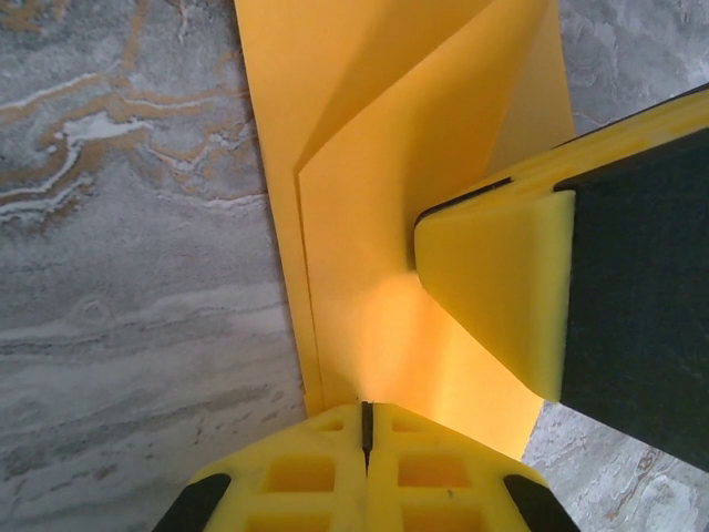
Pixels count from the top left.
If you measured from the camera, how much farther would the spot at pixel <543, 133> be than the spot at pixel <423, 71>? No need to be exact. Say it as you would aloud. Twenty-six millimetres.
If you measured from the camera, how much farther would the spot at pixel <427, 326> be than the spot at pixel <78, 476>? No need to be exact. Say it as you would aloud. Thirty-five millimetres.
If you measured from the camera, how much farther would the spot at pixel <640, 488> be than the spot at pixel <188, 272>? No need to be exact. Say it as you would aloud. One hundred nine millimetres.
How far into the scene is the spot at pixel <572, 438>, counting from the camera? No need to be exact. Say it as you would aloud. One hundred forty-seven millimetres.
